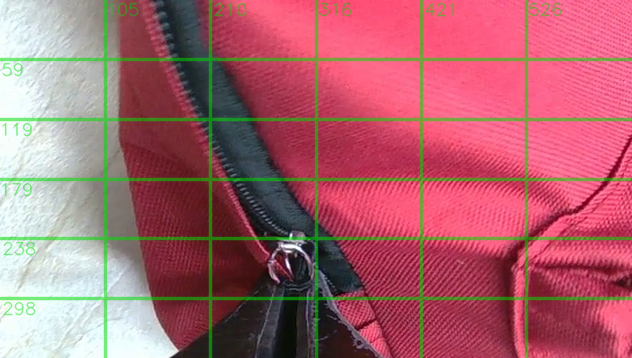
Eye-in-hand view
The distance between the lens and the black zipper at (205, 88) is 12.4cm.
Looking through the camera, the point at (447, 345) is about 16.8cm away.
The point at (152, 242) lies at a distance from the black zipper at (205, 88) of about 4.5cm.
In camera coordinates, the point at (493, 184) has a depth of 15.9cm.
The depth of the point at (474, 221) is 16.0cm.
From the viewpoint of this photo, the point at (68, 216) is 13.9cm away.
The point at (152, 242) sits 13.7cm from the camera.
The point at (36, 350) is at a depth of 14.9cm.
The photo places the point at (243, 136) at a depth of 13.1cm.
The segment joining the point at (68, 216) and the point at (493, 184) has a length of 12.8cm.
